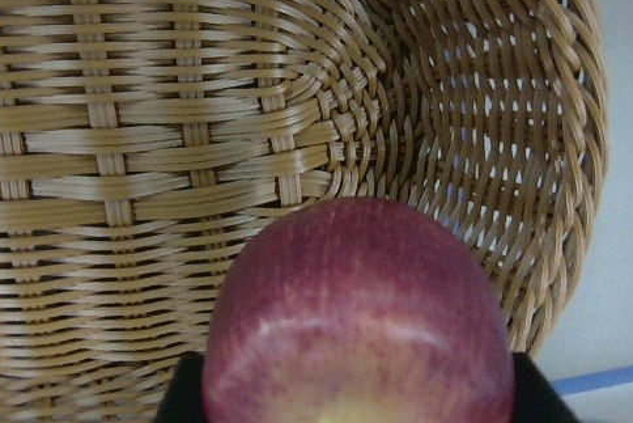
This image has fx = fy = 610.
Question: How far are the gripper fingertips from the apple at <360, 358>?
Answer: Around 49 millimeters

